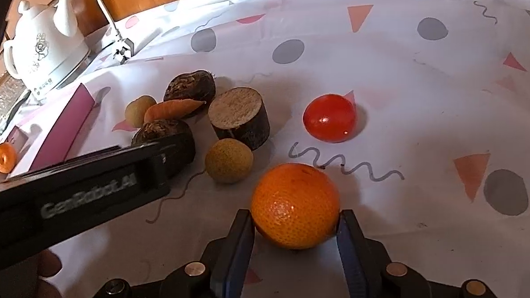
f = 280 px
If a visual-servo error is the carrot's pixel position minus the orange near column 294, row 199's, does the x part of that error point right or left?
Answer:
Left
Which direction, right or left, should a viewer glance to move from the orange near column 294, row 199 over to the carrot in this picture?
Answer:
Left
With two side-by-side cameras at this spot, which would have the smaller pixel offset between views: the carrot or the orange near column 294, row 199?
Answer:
The carrot
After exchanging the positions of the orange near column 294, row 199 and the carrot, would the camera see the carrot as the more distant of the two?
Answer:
No
